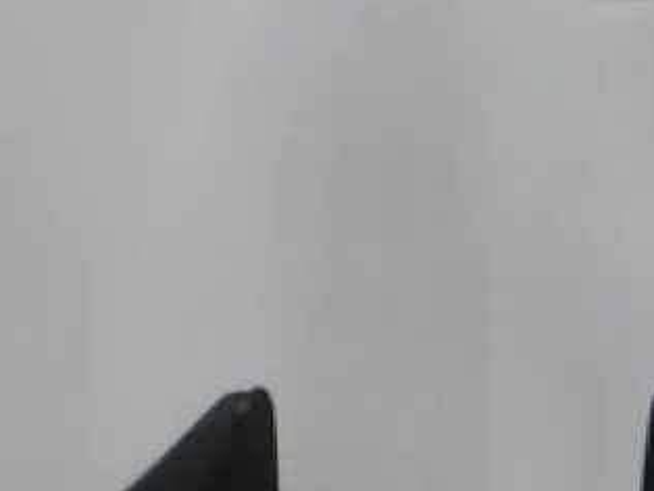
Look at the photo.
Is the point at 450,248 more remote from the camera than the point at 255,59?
No
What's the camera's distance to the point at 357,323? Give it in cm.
34.2 centimetres
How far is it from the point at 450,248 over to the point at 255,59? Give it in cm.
13.3 centimetres
